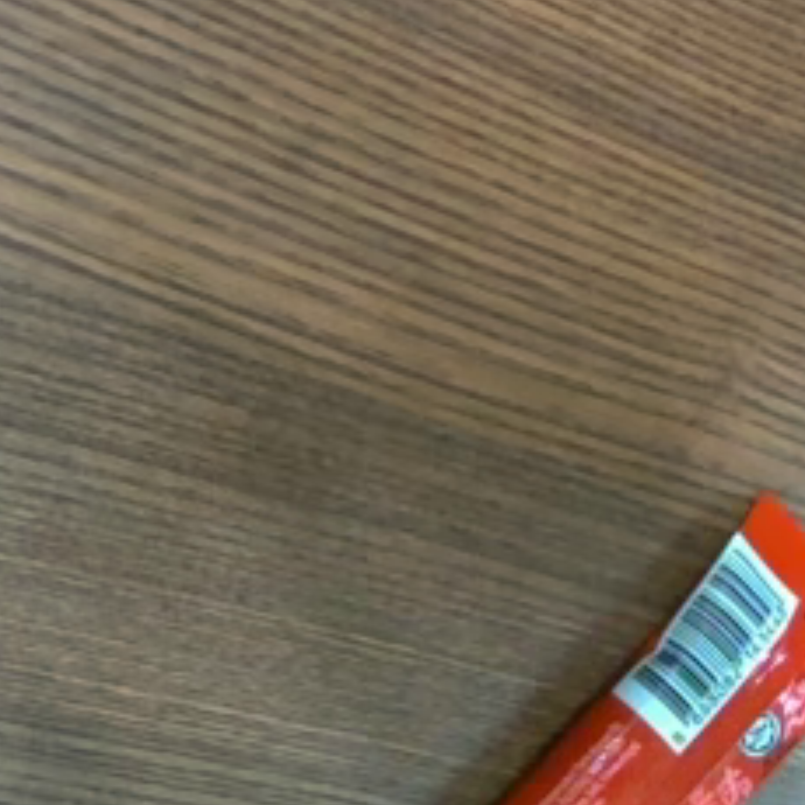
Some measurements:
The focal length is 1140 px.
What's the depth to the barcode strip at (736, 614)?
177 mm
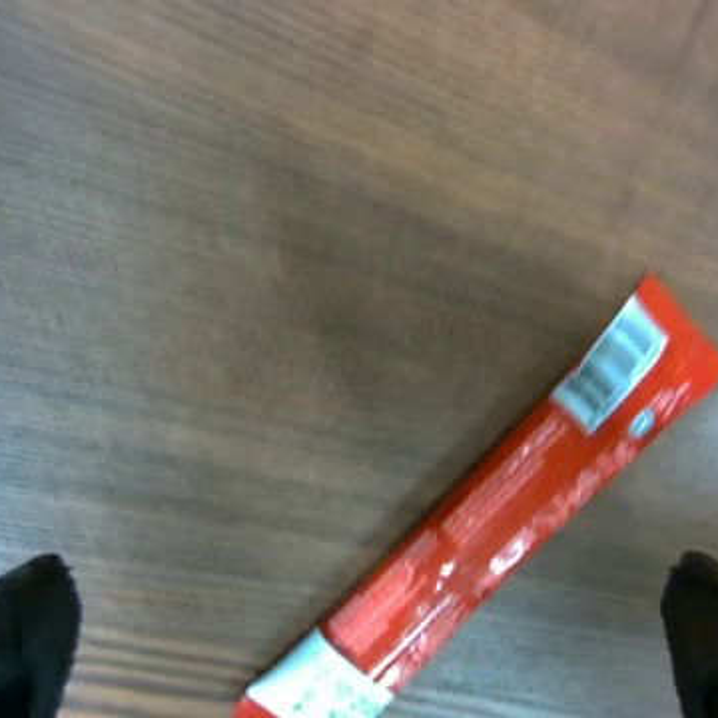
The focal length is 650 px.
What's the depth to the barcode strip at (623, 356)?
163 mm
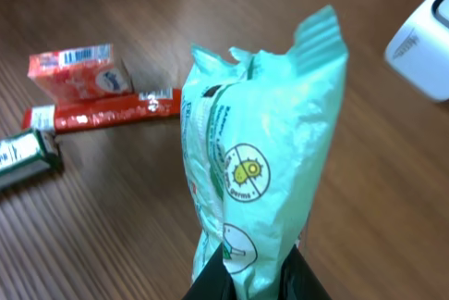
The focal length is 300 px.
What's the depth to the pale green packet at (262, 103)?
70 mm
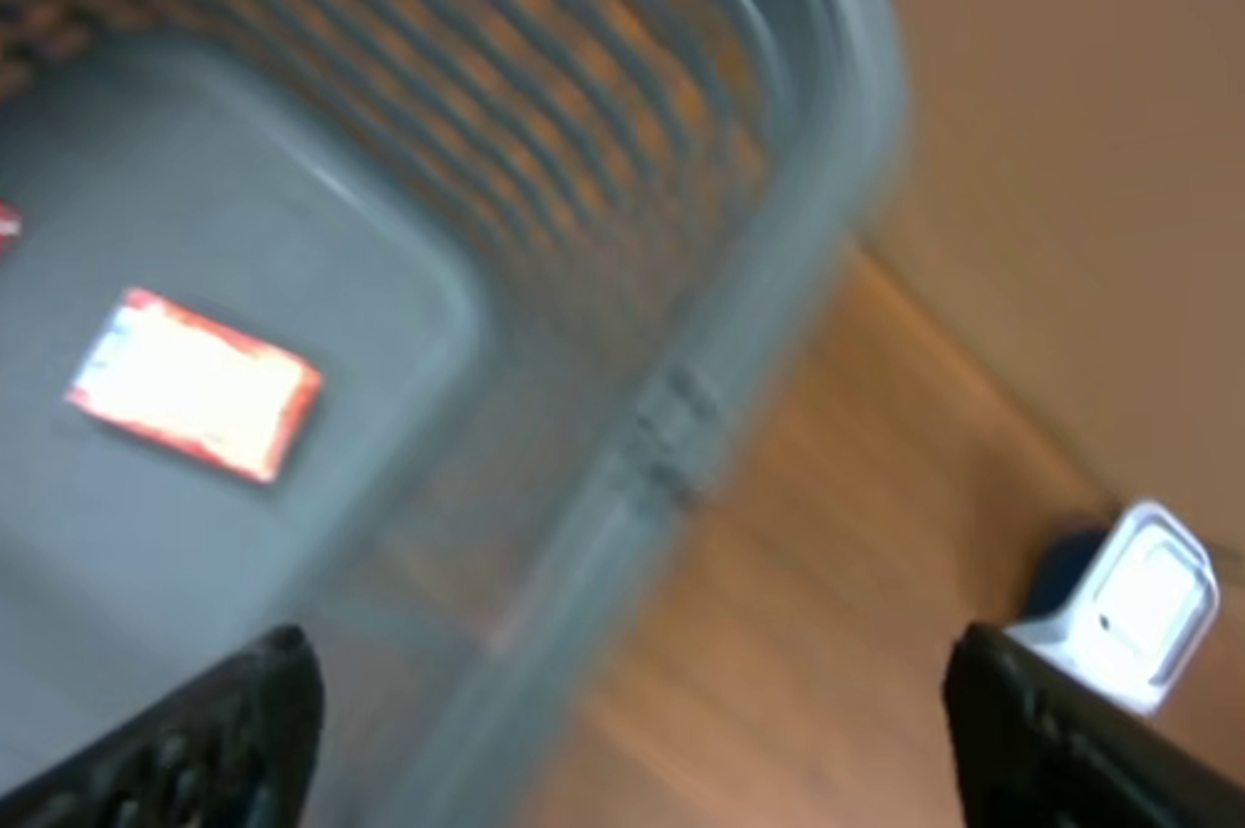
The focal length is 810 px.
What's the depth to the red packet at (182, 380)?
347 mm
